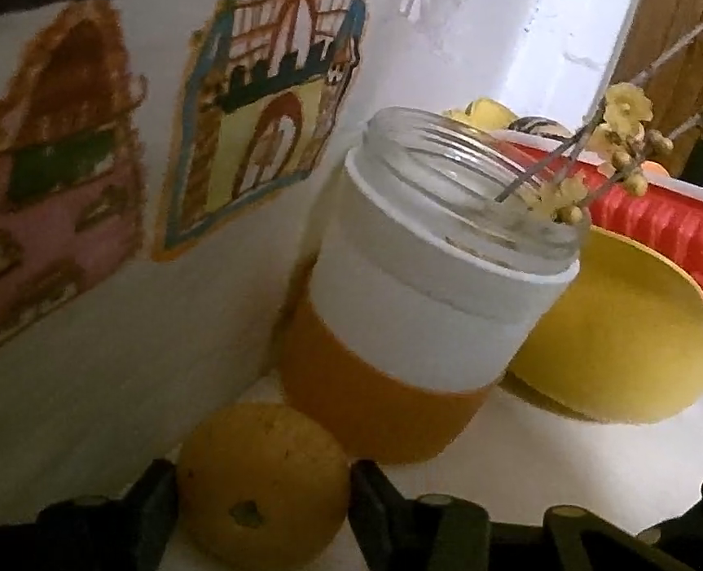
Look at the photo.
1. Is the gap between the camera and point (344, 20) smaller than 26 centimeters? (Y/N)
Y.
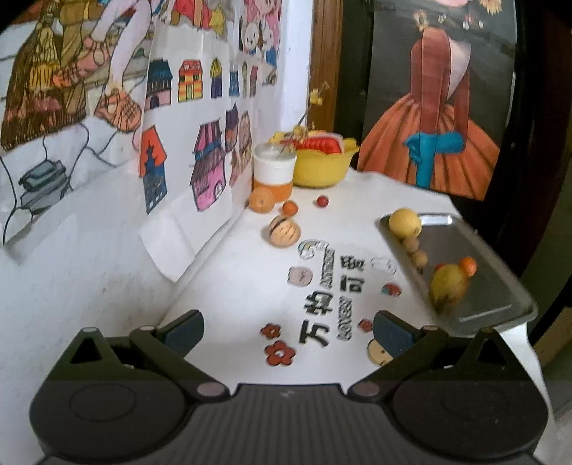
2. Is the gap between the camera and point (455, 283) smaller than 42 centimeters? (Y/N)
Y.
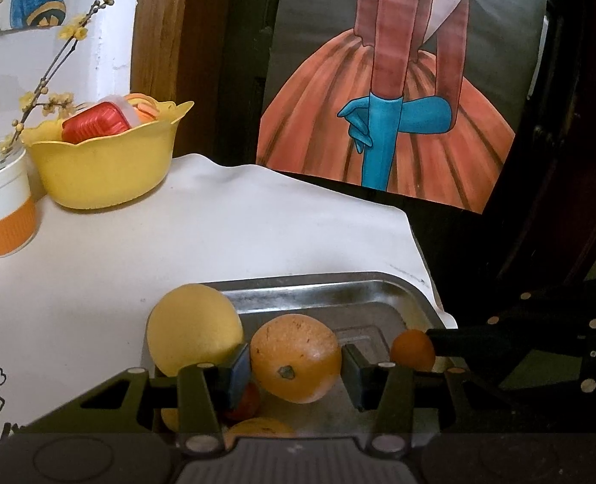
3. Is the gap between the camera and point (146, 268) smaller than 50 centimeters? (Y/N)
Y.
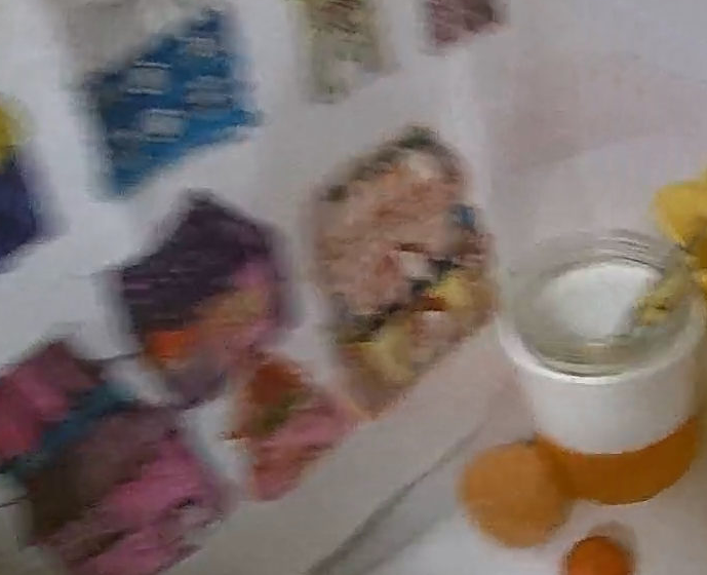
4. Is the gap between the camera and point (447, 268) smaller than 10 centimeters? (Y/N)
N.
